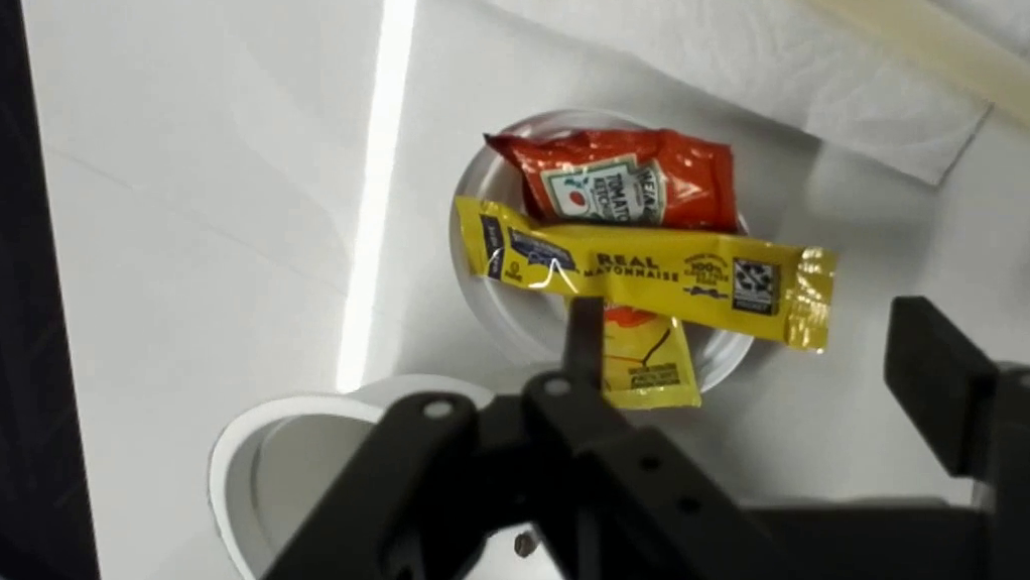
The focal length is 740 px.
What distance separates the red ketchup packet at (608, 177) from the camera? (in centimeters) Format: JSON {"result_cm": 18.7}
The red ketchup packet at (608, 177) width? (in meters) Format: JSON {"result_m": 0.024}
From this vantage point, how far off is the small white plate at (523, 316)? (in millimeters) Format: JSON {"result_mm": 227}
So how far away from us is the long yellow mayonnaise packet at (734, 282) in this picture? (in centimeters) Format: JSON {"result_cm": 18.4}
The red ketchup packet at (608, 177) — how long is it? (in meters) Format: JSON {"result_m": 0.055}
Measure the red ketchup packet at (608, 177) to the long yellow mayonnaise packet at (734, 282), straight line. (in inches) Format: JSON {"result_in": 1.6}
